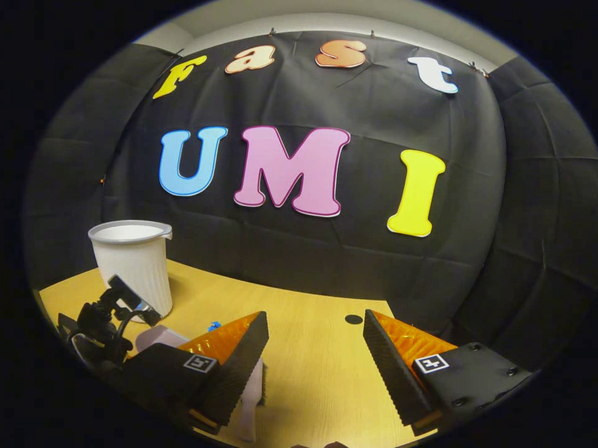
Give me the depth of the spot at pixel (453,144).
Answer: 51 centimetres
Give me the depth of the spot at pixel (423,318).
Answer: 63 centimetres
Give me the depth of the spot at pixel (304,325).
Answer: 49 centimetres
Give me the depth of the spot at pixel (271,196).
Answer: 61 centimetres
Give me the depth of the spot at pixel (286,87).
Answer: 55 centimetres
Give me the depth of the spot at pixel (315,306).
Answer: 60 centimetres
